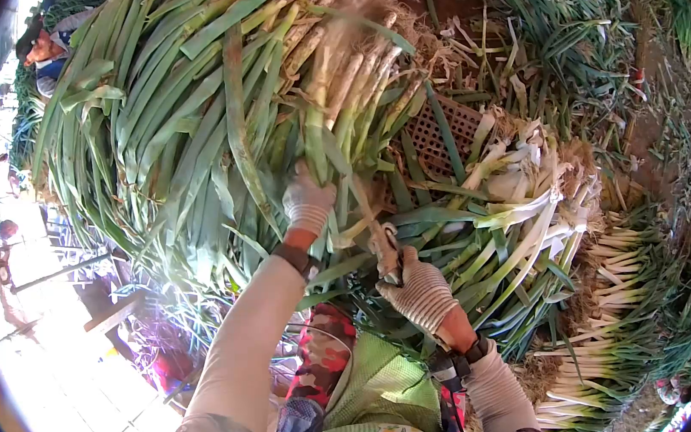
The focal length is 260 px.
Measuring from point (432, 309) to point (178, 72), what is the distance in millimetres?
505

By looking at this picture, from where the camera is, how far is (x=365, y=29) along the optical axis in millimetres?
465

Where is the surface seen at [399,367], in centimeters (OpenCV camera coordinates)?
(12.5, 37.9, 56.1)

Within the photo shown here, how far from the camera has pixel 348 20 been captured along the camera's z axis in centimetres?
42.3

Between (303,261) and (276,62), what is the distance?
0.310m

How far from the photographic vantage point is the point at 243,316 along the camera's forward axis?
0.929 ft

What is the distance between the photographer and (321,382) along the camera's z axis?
19.30 inches

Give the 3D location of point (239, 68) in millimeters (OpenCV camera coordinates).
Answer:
(-160, -210, 317)

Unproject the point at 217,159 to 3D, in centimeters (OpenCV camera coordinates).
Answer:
(-19.4, -8.1, 35.5)

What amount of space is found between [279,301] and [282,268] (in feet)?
0.151

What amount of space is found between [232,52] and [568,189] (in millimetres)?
826

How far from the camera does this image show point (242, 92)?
324 mm

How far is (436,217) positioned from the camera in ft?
1.945

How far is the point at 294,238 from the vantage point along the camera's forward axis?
0.392 metres

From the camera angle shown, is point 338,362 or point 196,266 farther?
point 338,362

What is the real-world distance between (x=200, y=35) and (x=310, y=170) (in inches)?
11.73

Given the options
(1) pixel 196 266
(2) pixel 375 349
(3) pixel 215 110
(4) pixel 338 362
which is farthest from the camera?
(2) pixel 375 349

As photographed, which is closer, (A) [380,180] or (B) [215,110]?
(B) [215,110]

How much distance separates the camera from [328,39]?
410mm

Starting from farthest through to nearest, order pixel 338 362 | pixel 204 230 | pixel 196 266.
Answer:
pixel 338 362
pixel 196 266
pixel 204 230

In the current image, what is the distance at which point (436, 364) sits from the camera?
0.904ft

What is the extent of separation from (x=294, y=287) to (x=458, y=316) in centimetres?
23.1

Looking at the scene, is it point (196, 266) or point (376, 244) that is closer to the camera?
point (376, 244)
